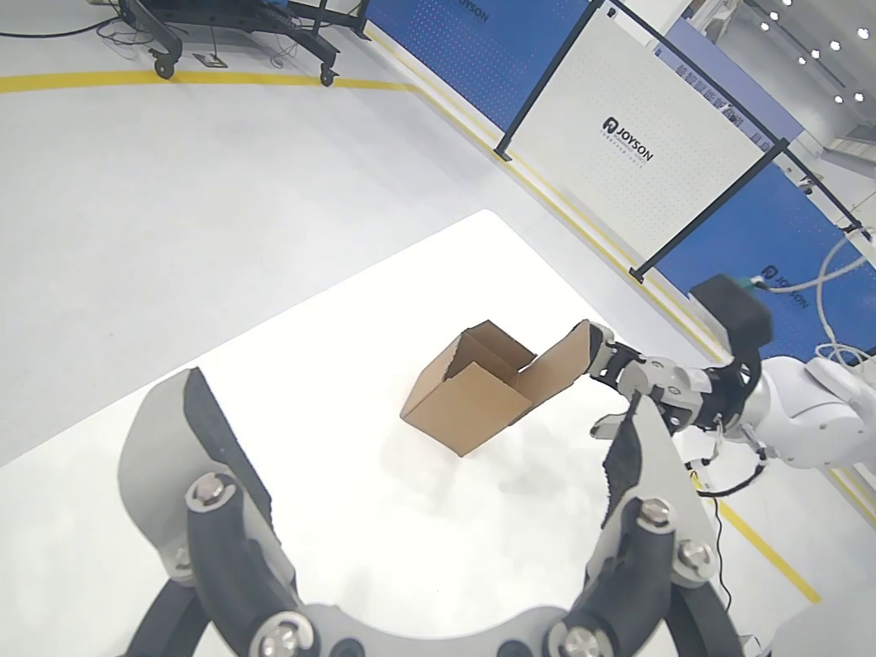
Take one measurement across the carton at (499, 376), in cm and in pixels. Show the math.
Actual size ≈ 10.4 cm
Endpoints: (468, 329), (525, 415)
Apparent size = sqrt((525 - 468)^2 + (415 - 329)^2) = 103 px
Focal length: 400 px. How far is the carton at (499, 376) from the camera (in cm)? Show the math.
Depth = focal length * actual size / apparent size = 400 * 10.4 / 103 = 40.4 cm
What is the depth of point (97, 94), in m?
1.29
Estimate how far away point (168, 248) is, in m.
1.11
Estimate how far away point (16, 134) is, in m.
1.04
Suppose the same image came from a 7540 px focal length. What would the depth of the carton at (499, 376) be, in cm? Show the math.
Depth = focal length * actual size / apparent size = 7540 * 10.4 / 103 = 761.3 cm
